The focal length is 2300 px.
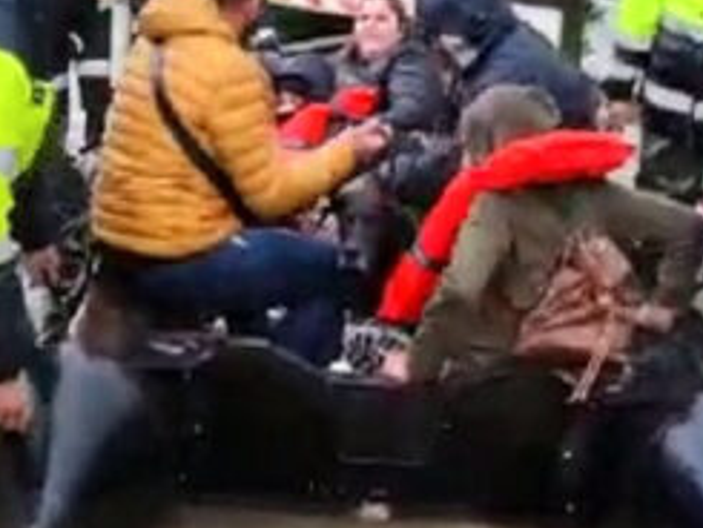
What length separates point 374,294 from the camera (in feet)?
18.6

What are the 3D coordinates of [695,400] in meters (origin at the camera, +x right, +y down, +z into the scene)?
(0.70, 0.28, 4.74)

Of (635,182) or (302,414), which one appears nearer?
(302,414)

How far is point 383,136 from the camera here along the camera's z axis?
5535 millimetres

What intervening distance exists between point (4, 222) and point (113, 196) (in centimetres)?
166

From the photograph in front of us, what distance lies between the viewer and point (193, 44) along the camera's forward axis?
5.14 meters

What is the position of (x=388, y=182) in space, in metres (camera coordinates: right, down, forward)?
(0.10, -0.21, 5.91)

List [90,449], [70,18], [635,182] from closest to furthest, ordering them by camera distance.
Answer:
[70,18], [90,449], [635,182]

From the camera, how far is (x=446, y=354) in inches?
192

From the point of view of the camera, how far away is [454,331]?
4.87m

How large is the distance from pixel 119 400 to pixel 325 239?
3.59ft

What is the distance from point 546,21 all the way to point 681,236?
4.26 m

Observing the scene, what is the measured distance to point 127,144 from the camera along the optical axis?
206 inches

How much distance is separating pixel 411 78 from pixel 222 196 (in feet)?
4.18

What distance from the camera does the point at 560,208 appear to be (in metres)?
4.98

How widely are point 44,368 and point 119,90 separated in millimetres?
882

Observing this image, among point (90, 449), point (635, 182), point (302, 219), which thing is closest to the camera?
point (90, 449)

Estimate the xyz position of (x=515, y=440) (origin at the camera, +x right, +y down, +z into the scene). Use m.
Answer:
(0.35, 0.37, 4.91)

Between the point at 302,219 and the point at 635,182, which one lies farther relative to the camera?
the point at 635,182

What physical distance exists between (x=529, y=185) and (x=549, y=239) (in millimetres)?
124

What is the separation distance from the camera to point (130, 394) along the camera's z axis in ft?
15.4

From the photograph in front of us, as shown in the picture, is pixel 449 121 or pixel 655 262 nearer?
pixel 655 262

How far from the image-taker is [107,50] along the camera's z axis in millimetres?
8623
